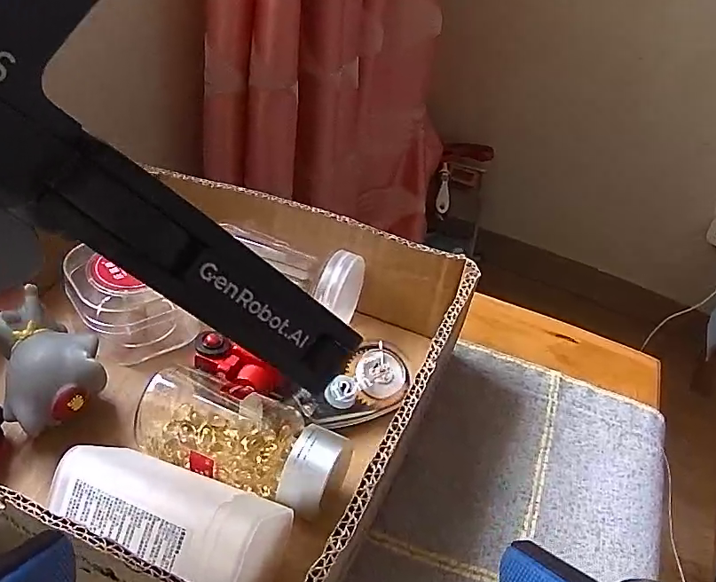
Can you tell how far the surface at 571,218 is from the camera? 1394 millimetres
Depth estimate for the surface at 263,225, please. 406 millimetres
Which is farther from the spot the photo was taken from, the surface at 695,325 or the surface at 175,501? The surface at 695,325
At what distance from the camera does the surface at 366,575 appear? 287 millimetres
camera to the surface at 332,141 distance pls 853 millimetres
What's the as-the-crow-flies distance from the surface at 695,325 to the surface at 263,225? 1231 millimetres
